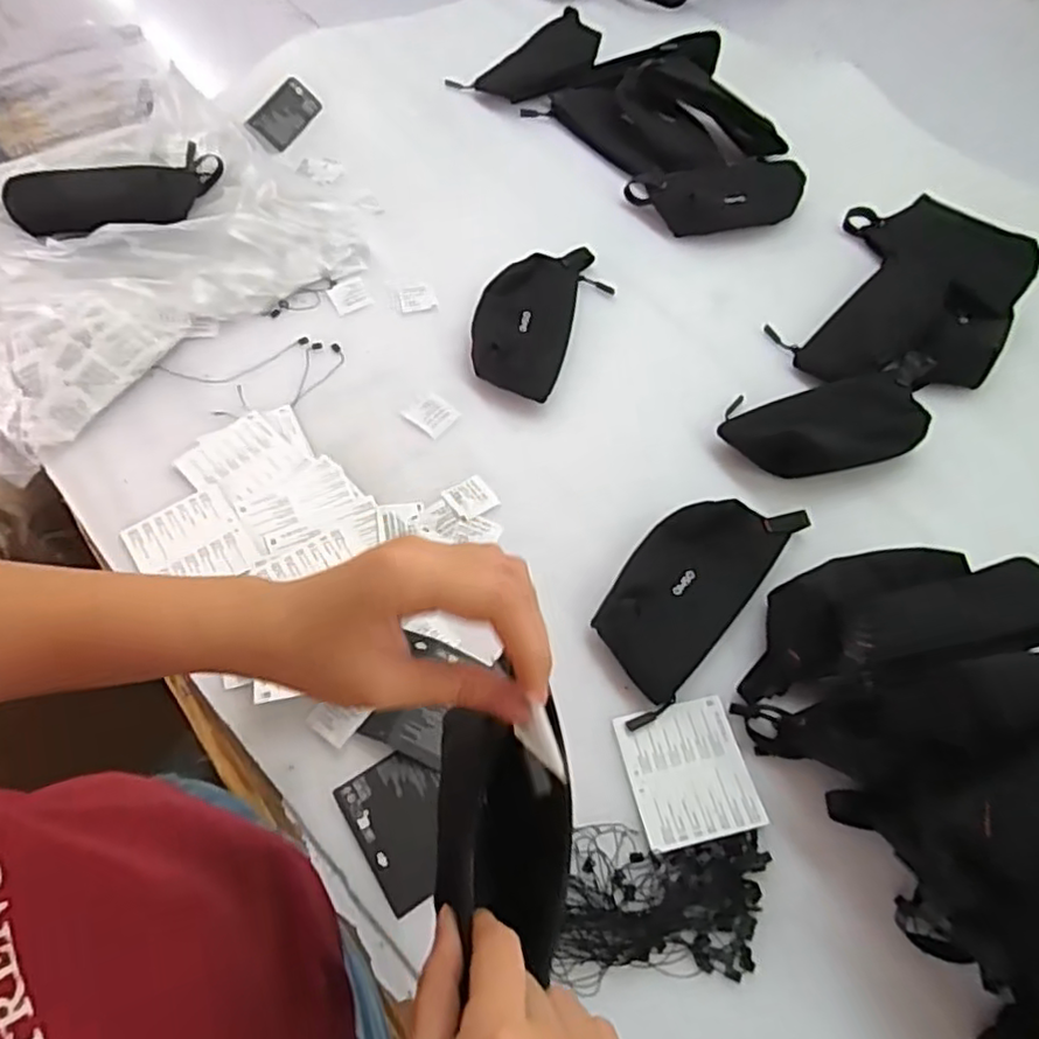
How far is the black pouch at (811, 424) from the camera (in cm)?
68.5
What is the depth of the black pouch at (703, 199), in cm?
85.0
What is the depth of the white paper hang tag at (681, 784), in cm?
53.5
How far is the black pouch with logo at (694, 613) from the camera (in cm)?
59.7
